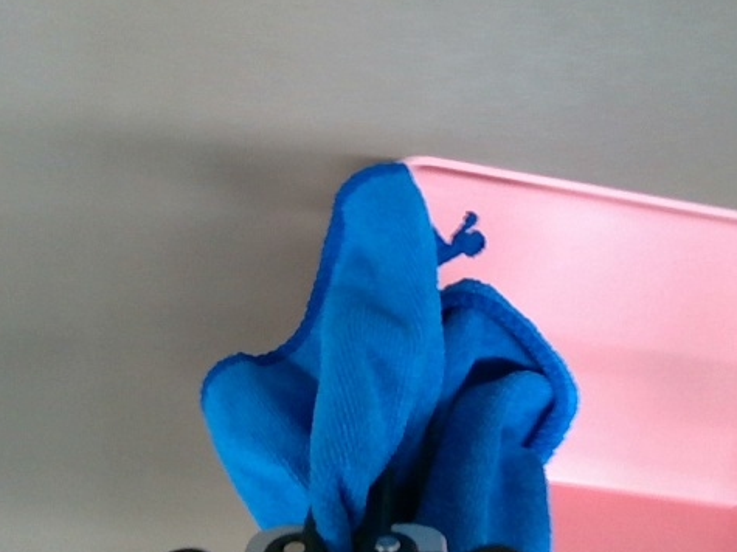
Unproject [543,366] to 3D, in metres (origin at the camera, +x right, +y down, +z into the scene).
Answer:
(0.052, 0.027, 0.174)

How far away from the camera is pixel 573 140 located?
0.375 meters

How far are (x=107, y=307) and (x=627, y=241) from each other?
13.96 inches

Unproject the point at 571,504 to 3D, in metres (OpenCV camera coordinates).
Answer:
(0.147, 0.165, 0.425)

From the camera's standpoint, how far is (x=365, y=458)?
13.0 centimetres

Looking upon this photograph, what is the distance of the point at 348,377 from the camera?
5.43 inches

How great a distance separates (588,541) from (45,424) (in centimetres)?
39.3

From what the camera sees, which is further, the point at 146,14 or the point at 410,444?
the point at 146,14

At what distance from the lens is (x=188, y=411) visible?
0.439 meters

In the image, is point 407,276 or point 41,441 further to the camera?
point 41,441

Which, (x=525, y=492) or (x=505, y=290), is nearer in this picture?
(x=525, y=492)

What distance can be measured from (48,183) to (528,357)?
0.348 m

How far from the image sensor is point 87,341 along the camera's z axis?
426 mm

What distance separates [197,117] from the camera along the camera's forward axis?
0.382m

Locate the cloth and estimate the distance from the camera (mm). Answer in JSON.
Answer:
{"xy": [391, 386], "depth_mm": 141}

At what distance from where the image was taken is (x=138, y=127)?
38.5cm

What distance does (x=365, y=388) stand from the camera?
13.7 centimetres

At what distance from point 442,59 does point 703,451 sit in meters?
0.340
